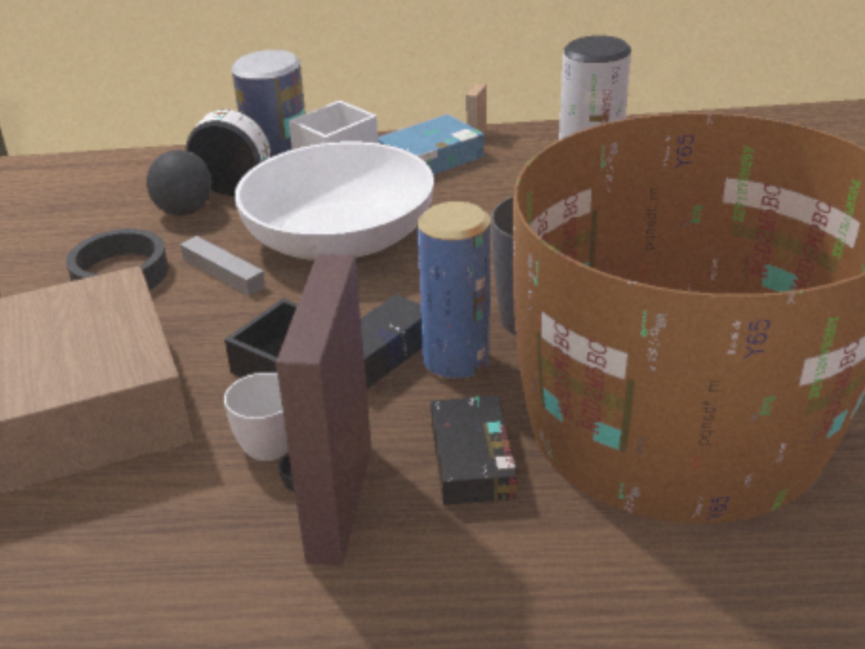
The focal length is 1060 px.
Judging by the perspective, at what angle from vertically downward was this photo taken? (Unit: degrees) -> 56°
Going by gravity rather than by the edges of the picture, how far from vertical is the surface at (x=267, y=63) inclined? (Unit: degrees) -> 89°
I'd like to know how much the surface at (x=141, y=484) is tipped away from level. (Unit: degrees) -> 0°
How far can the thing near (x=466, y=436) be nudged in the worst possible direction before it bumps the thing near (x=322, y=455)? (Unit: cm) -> 4.6 cm
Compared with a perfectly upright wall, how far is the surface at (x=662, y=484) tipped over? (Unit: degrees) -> 9°
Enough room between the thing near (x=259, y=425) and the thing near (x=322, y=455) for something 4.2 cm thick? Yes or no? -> no
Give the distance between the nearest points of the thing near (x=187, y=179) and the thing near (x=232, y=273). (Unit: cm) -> 5.8 cm
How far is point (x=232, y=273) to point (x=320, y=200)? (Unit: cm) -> 16.5 cm
